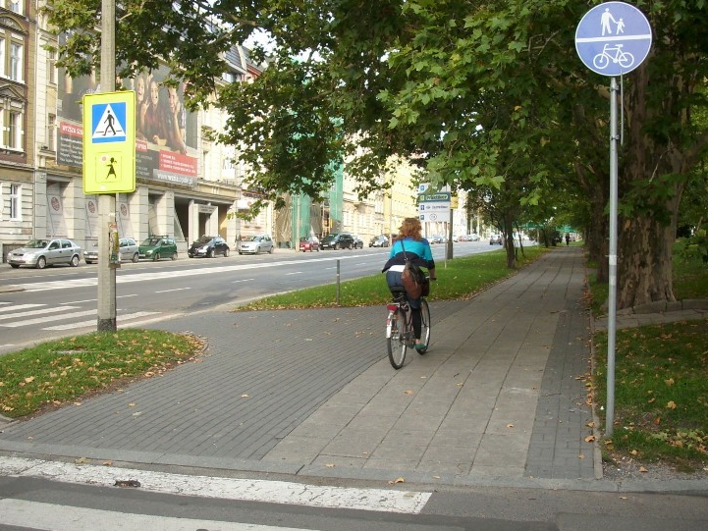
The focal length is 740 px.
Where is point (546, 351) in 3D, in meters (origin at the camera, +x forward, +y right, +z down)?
(10.03, 2.61, 1.17)

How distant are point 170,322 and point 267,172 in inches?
161

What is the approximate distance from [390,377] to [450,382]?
740 mm

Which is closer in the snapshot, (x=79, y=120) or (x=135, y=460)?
(x=135, y=460)

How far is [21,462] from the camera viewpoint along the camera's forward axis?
601 centimetres

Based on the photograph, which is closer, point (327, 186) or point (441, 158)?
point (441, 158)

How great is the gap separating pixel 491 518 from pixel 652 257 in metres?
8.91

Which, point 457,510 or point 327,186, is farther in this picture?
point 327,186

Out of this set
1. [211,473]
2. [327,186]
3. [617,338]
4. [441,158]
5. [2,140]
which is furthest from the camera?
[2,140]

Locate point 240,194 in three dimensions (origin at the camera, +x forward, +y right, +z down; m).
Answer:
(67.32, -10.28, -6.38)

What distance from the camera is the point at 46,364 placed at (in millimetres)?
8860

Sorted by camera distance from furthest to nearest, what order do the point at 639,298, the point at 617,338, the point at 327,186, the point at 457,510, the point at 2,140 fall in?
the point at 2,140
the point at 327,186
the point at 639,298
the point at 617,338
the point at 457,510

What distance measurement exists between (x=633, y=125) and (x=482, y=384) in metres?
6.39

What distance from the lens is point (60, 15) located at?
14253 mm

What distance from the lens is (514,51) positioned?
25.3 ft

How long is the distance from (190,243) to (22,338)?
4571cm

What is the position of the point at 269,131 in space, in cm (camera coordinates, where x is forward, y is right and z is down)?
(1629, -184, -294)

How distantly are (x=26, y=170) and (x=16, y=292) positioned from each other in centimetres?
2072

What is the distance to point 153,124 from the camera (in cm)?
5248

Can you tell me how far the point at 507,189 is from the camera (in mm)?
17813

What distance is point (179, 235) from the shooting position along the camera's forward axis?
5818 cm

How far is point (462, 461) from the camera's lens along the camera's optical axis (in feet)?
19.0

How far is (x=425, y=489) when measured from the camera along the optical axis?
526cm
